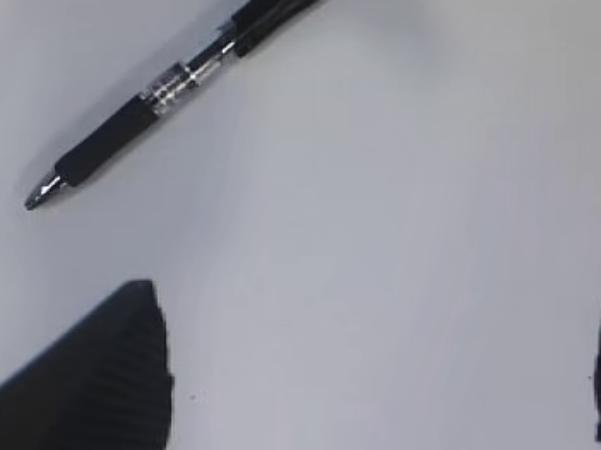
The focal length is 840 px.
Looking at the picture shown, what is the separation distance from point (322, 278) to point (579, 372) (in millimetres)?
110

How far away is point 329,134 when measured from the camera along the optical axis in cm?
31.9

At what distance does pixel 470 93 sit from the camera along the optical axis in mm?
322

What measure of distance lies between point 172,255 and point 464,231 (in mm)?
111

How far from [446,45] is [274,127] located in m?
0.07

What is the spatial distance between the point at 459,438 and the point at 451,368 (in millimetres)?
27

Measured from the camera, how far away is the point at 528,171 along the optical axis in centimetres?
32.7

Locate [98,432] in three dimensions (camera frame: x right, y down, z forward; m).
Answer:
(-0.021, 0.022, 0.098)

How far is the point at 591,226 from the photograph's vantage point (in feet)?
1.08

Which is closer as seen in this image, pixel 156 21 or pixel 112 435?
pixel 112 435

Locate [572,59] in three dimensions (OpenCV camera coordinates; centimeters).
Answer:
(10.9, -6.6, 32.4)

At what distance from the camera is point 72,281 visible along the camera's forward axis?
31.8 centimetres

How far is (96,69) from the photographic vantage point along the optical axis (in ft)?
1.02

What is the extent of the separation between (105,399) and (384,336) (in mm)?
237

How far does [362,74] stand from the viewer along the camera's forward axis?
31.8 cm

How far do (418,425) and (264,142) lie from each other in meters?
0.12

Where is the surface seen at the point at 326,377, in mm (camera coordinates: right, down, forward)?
(10, 57, 328)

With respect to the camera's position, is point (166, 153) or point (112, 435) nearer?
point (112, 435)

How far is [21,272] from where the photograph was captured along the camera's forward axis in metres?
0.32

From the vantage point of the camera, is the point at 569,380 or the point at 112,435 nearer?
the point at 112,435

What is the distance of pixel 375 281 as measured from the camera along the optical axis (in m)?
0.33
